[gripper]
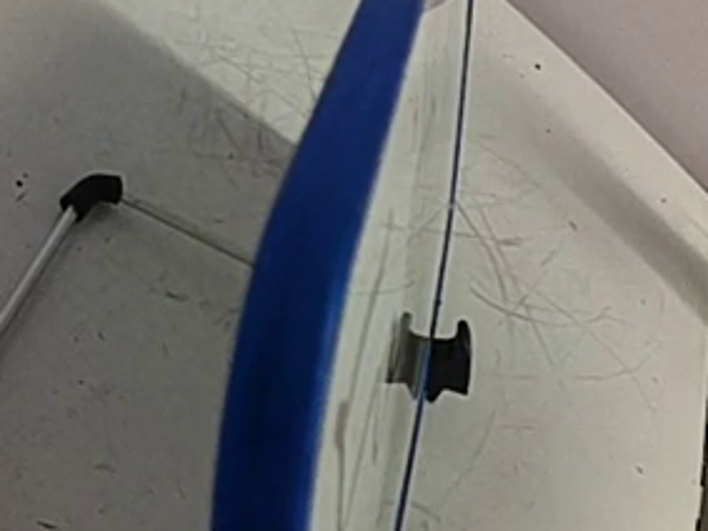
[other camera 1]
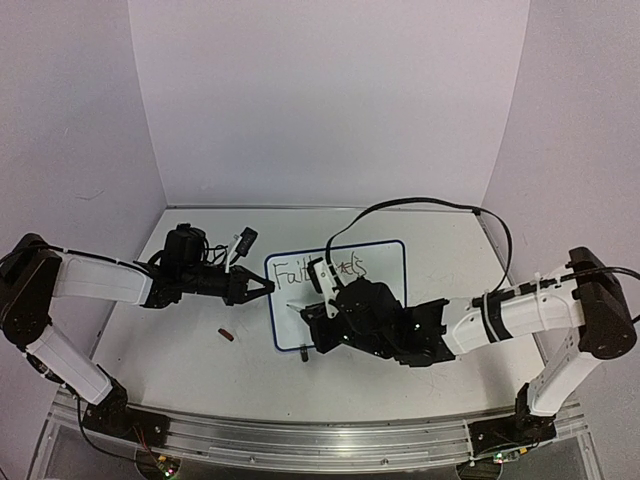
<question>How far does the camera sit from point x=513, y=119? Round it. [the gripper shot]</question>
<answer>0.55 metres.</answer>
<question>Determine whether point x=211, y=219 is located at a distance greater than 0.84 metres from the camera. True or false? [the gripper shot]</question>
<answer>False.</answer>
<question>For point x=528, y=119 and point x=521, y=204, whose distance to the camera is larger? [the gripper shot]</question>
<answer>Point x=528, y=119.</answer>
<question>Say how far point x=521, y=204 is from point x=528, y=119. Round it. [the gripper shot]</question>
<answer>0.10 metres.</answer>
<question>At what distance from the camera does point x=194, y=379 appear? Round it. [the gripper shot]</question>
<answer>0.29 metres.</answer>
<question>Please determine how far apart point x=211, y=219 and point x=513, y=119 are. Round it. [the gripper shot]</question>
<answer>0.28 metres.</answer>
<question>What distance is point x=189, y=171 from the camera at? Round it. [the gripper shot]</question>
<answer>0.35 metres.</answer>
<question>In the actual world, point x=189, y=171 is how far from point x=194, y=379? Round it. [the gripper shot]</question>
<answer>0.10 metres.</answer>
